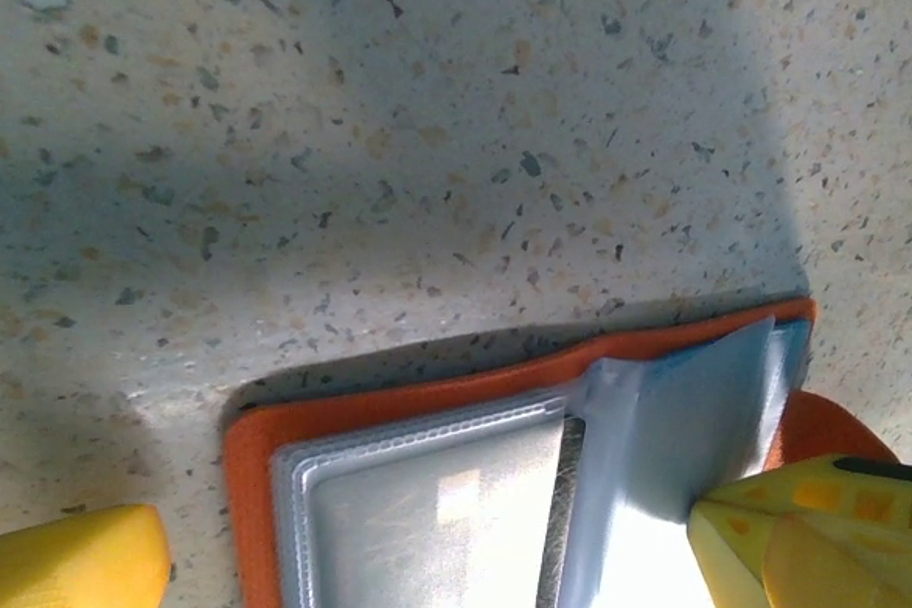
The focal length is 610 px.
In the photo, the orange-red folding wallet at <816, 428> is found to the right of the gripper.
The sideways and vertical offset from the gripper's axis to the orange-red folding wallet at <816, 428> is 10 cm right and 3 cm down.
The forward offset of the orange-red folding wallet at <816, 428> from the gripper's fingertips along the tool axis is 7 cm.
